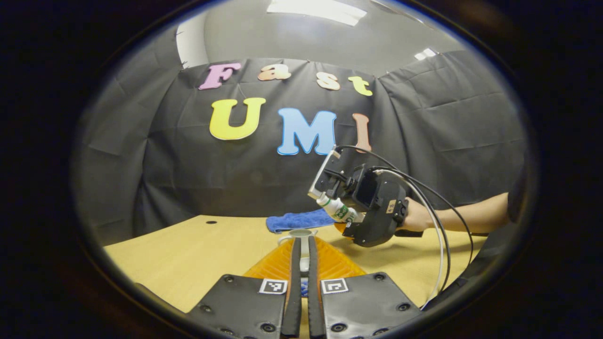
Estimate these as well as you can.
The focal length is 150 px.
Please tell me the depth of the spot at x=253, y=164 as seen from the camera. A rough figure will do.
Looks like 78 centimetres.
Distance, the spot at x=269, y=115 to the spot at x=191, y=107? A rough figure will do.
It comes to 55 centimetres.
Tell me the distance from the viewpoint to the spot at x=293, y=92. A rough figure will do.
89 centimetres from the camera.
What's the z-distance of the spot at x=427, y=155 from the camera? A rough figure will do.
The depth is 78 centimetres.
What's the distance to the spot at x=226, y=123 from the camera position? A rough figure will do.
Maybe 75 centimetres.
